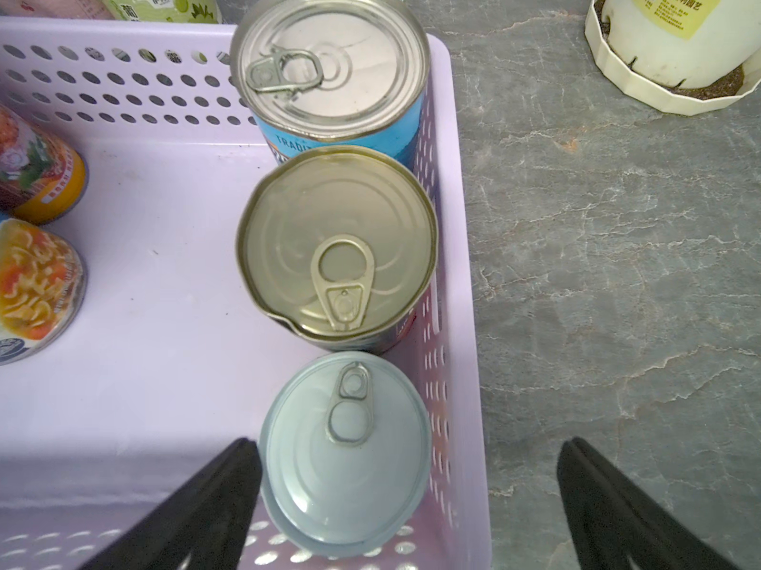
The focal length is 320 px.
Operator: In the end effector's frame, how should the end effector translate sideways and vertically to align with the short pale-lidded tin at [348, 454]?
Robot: Aligning the claw with the short pale-lidded tin at [348, 454] in gripper coordinates takes 2.5 centimeters left and 3.7 centimeters down.
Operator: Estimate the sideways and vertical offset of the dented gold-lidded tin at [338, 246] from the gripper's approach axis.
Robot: The in-plane displacement from the gripper axis to the dented gold-lidded tin at [338, 246] amounts to 2.6 centimeters left and 4.4 centimeters up.
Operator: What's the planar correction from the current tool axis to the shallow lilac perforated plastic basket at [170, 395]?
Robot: Aligning the claw with the shallow lilac perforated plastic basket at [170, 395] in the gripper's own frame takes 14.6 centimeters left and 6.0 centimeters down.
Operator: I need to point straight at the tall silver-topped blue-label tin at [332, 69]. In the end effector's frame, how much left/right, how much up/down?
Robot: In gripper coordinates, pointing the fingers straight at the tall silver-topped blue-label tin at [332, 69] calls for a shift of 3.3 centimeters left and 10.1 centimeters up.
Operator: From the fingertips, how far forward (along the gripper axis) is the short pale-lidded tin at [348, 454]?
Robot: It's 2.8 centimeters.
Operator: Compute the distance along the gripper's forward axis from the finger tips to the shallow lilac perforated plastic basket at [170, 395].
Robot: About 8.1 centimeters, forward only.
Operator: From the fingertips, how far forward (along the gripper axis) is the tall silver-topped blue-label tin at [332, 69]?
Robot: The tall silver-topped blue-label tin at [332, 69] is 10.0 centimeters ahead.
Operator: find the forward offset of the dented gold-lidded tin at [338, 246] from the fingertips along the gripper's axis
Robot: 4.9 centimeters more.
